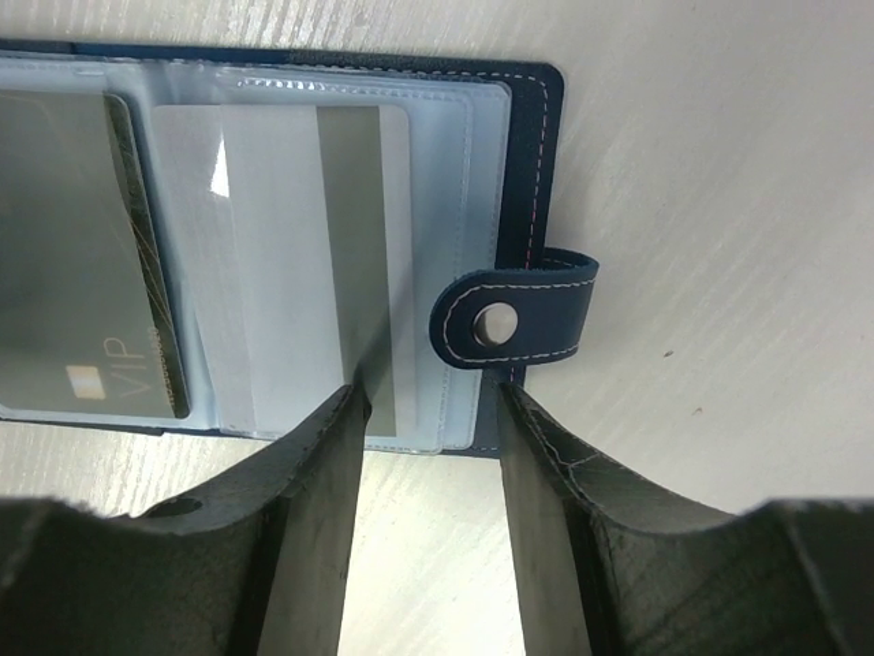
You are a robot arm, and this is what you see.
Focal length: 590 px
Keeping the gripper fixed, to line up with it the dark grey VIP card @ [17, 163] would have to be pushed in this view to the right.
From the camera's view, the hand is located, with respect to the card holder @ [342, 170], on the right.
